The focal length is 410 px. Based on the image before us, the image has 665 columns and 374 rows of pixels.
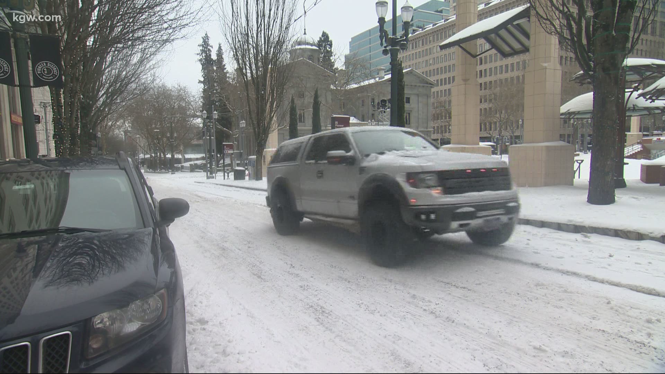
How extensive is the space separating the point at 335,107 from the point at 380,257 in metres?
47.6

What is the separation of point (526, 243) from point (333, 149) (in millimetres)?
3452

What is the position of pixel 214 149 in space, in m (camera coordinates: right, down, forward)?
(-10.25, -3.24, 35.72)

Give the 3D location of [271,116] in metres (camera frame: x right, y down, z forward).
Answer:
(-3.50, -4.04, 23.66)

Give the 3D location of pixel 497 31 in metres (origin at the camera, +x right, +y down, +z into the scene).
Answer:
(5.62, -5.28, 13.97)

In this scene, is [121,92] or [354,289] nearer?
[354,289]

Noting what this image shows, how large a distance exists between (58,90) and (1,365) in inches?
596

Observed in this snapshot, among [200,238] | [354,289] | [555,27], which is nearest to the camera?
[354,289]

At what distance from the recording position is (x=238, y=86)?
39.1 metres

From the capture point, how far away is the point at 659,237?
20.8ft

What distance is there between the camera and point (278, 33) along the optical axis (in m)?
21.7

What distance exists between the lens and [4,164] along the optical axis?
12.0 feet

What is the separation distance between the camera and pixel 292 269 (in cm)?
550

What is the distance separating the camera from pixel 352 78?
47594 mm

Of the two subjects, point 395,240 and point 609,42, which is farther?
point 609,42

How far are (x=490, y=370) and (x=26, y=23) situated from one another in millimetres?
10829

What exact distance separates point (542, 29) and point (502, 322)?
495 inches

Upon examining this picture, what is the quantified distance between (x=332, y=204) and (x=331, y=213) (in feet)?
0.55

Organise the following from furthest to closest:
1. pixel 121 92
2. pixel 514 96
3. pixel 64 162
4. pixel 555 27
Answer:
pixel 514 96 → pixel 121 92 → pixel 555 27 → pixel 64 162

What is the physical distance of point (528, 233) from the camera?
7.39 metres

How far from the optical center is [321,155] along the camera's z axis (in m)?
6.79

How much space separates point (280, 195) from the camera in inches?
311

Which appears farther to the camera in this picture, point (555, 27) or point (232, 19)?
point (232, 19)
